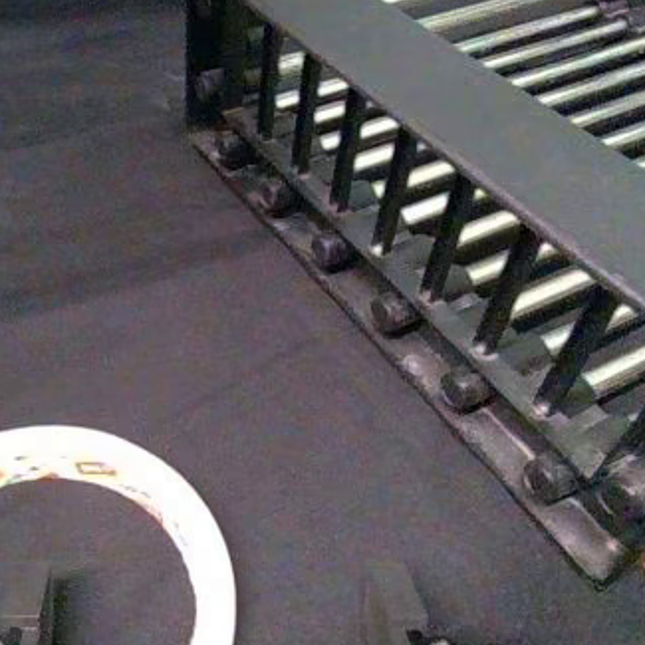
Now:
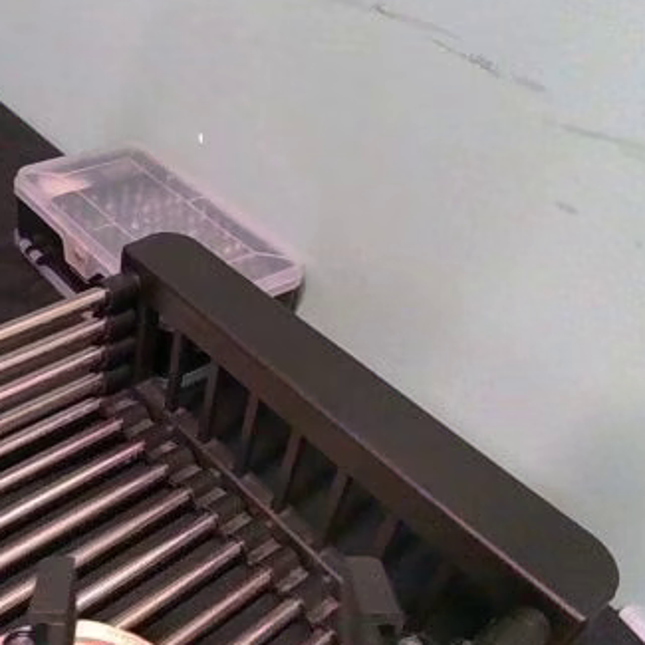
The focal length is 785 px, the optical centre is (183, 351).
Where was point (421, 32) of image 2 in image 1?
out of view
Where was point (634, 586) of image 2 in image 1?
out of view
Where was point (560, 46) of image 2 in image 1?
out of view
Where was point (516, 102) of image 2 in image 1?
out of view
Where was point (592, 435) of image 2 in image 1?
out of view
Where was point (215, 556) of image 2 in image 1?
out of view
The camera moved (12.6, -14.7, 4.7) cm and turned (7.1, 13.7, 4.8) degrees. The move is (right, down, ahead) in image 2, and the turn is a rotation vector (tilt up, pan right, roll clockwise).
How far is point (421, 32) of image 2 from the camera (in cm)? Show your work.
Match in image 1: out of view, so can't triangulate
Depth ≈ 31.1 cm
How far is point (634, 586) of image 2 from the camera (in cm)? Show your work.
Match in image 1: out of view, so can't triangulate
Depth ≈ 31.2 cm
